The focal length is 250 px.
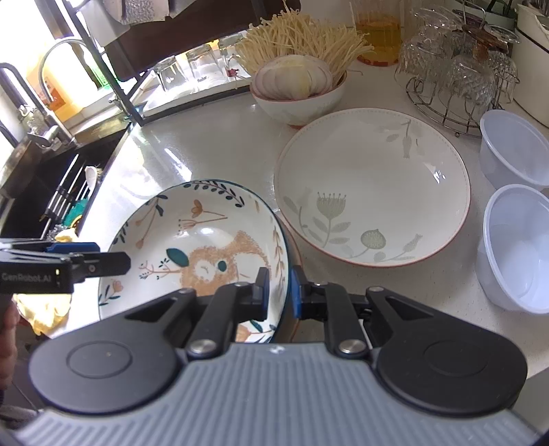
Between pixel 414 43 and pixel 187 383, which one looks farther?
pixel 414 43

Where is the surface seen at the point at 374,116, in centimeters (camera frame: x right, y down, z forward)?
(10.9, -10.7, 25.9)

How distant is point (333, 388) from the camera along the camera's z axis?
1.63 inches

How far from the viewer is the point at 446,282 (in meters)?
0.177

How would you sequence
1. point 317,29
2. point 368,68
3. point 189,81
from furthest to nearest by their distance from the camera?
point 189,81 → point 368,68 → point 317,29

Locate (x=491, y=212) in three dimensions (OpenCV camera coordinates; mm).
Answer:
(173, 1, 154)

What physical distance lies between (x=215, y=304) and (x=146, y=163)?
0.359 meters

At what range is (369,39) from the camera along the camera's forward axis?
35.2 centimetres

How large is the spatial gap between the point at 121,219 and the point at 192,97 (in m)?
0.249

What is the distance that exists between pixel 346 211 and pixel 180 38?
0.427 m

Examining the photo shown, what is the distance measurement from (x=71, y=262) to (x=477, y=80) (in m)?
0.413

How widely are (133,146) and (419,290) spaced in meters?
0.489

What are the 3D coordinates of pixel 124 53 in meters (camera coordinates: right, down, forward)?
(-0.307, -0.314, 0.364)

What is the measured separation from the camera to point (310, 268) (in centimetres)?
21.5

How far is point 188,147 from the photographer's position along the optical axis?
1.163 ft

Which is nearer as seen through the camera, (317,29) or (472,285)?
(472,285)

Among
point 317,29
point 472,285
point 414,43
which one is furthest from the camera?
point 317,29

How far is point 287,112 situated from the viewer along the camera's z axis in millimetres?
265

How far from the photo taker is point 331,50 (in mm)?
251

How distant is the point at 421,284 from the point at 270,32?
1.067 feet

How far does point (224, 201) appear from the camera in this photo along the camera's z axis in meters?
0.199

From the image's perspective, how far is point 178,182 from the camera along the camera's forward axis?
1.042ft
